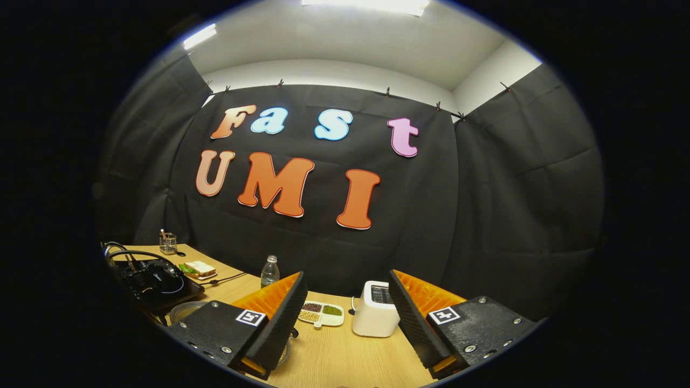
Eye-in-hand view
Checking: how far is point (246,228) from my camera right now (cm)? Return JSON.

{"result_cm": 74.3}

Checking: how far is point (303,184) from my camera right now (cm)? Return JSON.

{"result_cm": 75.1}

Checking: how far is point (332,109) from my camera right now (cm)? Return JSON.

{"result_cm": 77.2}

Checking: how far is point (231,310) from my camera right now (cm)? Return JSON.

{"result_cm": 6.3}

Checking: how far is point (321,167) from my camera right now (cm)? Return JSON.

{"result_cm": 75.5}

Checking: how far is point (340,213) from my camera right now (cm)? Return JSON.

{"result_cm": 74.8}

